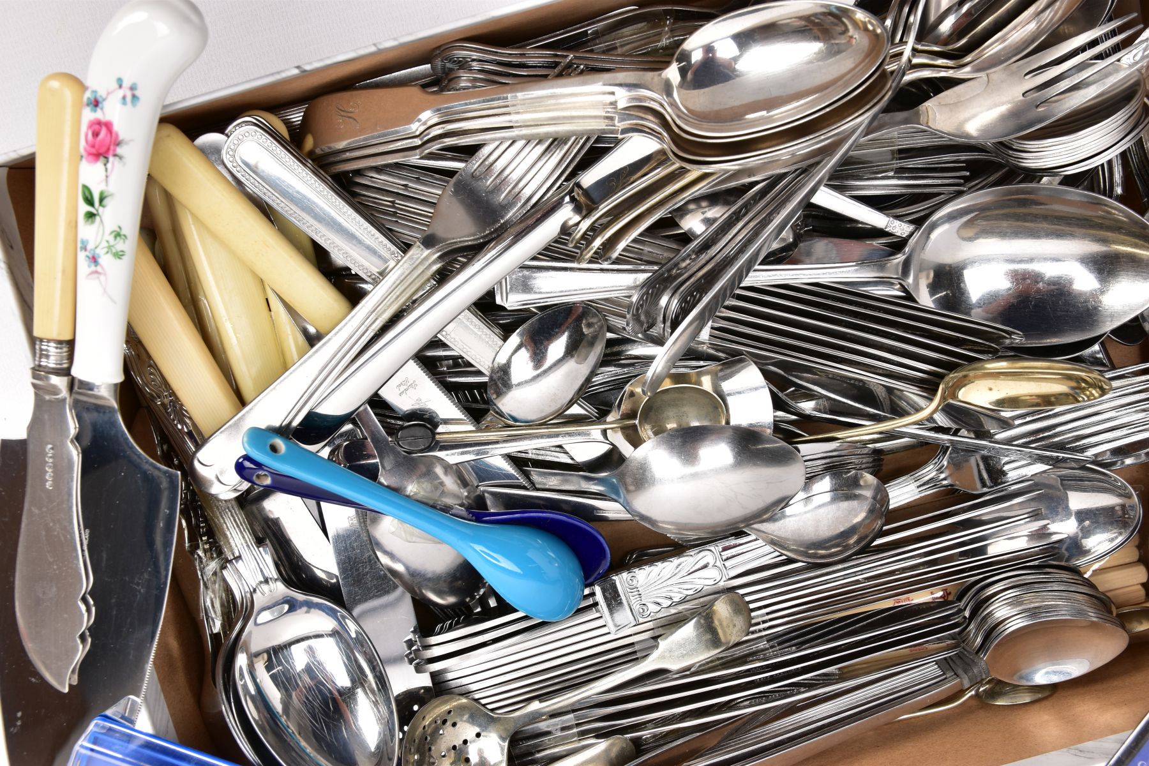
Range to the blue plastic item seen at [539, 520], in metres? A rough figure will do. 0.34
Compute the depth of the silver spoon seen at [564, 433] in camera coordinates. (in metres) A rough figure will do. 0.34
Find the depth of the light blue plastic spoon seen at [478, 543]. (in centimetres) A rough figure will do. 32
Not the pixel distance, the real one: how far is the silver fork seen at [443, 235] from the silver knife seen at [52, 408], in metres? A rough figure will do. 0.14
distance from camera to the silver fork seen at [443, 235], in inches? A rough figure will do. 13
